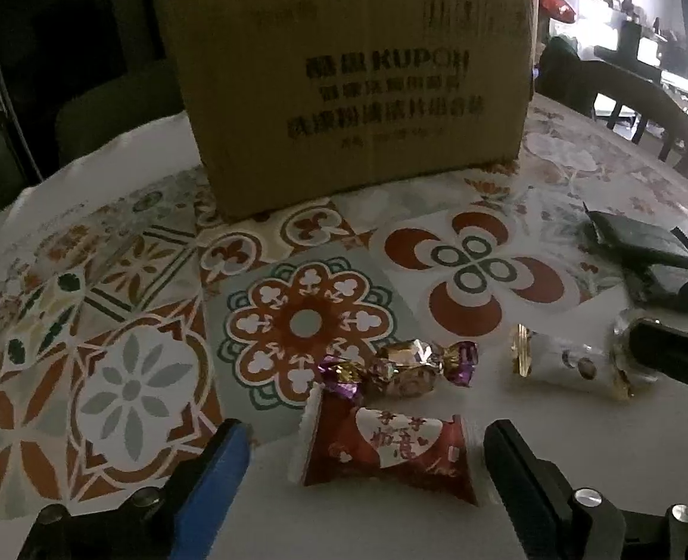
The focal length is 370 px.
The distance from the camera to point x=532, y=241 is 190 mm.
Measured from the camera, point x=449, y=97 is 208 mm away.
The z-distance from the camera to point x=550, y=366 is 121 mm.
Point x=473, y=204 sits 220 mm from the camera.
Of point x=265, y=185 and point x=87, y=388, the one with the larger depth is point x=265, y=185.
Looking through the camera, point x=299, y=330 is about 160 mm away.
